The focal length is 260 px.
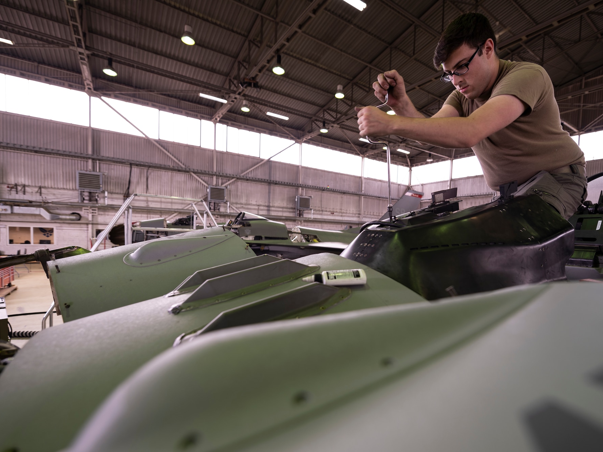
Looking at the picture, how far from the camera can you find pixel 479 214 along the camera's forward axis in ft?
4.46

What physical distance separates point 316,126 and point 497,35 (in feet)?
30.8

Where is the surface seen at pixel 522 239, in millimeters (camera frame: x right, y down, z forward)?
(1168, 70, 1337)

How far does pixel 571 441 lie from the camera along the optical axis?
262 mm

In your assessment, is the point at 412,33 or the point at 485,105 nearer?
the point at 485,105

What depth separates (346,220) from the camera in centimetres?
1880

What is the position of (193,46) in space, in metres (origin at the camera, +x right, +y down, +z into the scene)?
(-4.35, -7.28, 10.95)

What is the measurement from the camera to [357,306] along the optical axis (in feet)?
3.29

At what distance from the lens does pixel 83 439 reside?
1.13 ft

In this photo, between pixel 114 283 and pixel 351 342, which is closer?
pixel 351 342

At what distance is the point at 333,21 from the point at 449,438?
12608 mm

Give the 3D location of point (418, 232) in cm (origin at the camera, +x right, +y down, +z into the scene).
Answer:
(60, 3, 131)

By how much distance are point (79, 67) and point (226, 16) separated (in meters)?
7.15

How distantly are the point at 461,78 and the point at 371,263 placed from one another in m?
1.21

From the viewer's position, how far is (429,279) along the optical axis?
4.01 feet

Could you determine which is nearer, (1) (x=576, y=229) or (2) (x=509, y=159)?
(2) (x=509, y=159)

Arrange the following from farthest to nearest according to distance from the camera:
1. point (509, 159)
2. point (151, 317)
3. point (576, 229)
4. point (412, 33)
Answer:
point (412, 33) > point (576, 229) > point (509, 159) > point (151, 317)

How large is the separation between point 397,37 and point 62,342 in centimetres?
1375

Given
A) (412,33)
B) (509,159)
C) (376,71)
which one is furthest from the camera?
(376,71)

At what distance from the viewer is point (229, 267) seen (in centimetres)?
158

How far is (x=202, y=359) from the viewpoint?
0.40 metres

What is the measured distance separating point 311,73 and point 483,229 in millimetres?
13440

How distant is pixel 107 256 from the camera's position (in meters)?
2.17
